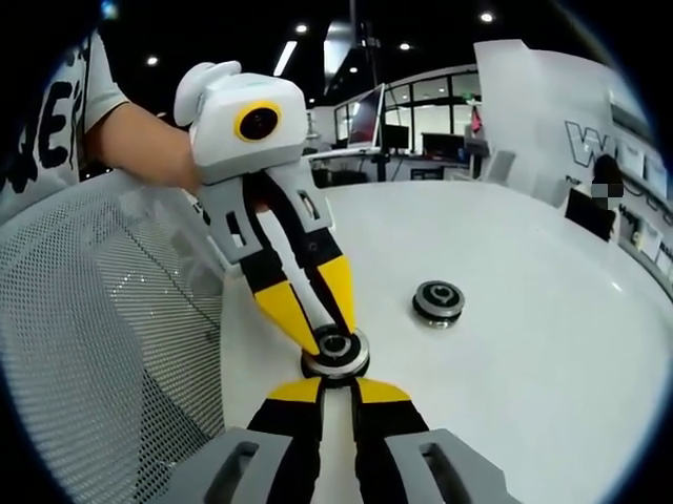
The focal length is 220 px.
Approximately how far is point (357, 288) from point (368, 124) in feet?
2.200

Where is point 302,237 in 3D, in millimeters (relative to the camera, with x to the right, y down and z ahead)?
(-23, -18, 137)

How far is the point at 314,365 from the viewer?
0.394 feet

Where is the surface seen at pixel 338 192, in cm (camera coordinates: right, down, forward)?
(-0.2, -19.8, 57.2)

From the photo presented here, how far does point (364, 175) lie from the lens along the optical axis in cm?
203.0

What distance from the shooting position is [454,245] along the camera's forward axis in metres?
0.284

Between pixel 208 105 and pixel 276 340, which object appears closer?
pixel 208 105

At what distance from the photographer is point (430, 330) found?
159mm

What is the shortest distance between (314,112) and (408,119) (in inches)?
80.85

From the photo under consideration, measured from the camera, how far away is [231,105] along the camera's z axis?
7.8 cm

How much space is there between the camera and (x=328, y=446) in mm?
91

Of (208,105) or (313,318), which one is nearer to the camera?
(208,105)

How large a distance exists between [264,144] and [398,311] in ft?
0.518

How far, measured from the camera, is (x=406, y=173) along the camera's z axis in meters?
1.898

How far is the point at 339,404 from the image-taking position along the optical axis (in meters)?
0.114

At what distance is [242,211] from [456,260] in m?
0.239

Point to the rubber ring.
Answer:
[355, 368]

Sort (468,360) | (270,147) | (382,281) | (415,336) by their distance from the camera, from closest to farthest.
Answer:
(270,147)
(468,360)
(415,336)
(382,281)
